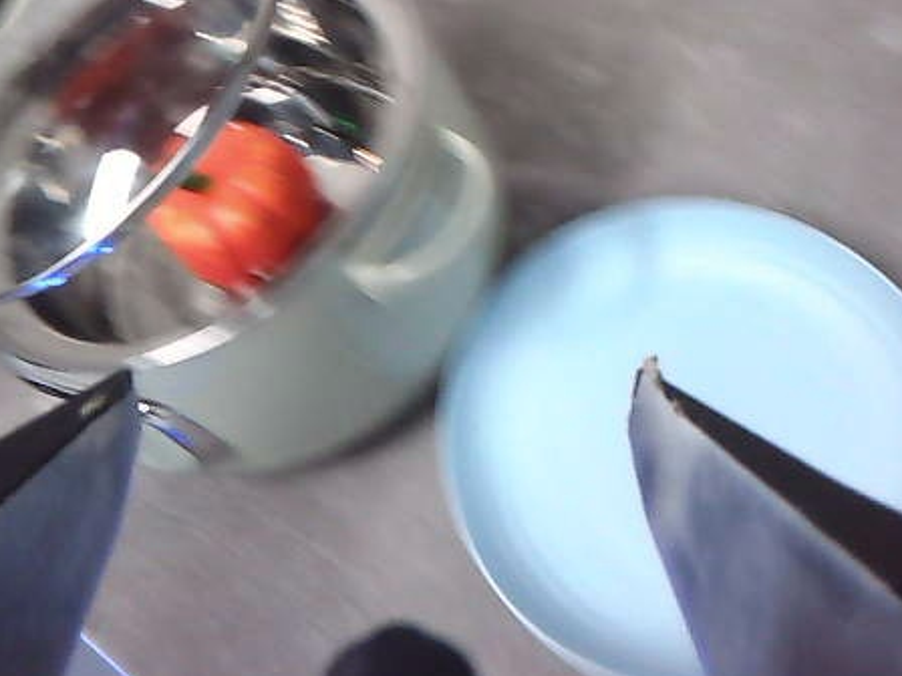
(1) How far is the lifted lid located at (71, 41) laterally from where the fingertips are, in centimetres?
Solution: 15.0 centimetres left
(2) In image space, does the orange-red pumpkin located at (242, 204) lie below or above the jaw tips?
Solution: above
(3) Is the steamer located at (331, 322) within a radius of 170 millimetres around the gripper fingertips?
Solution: nope
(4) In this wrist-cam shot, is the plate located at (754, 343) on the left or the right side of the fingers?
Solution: right
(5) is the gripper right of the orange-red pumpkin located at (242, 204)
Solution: yep
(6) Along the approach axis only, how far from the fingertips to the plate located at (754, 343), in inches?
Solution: roughly 8.9 inches
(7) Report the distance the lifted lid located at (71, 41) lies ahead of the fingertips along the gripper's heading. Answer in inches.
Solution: roughly 12.7 inches
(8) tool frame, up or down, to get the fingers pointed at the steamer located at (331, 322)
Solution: down
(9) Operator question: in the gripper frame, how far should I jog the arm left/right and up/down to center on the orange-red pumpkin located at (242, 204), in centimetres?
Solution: 6.4 centimetres left, 6.9 centimetres down
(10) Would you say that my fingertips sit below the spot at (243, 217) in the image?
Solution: yep
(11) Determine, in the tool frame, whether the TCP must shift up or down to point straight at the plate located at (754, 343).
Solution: down
